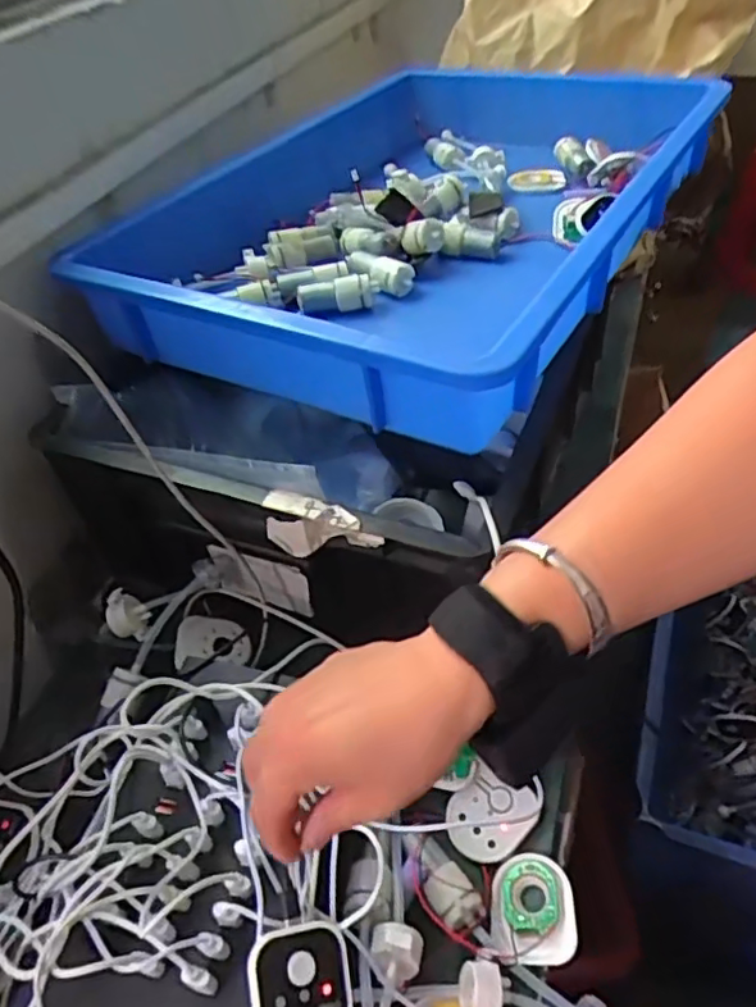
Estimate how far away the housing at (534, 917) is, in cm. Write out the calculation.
Opposite edges: (533, 852), (533, 966)
Physical size ~ 6.8 cm
Size in the image = 966 - 852 = 114 px
Focal length ~ 720 px
Distance = focal length * physical size / size in the image = 720 * 6.8 / 114 = 42.9 cm
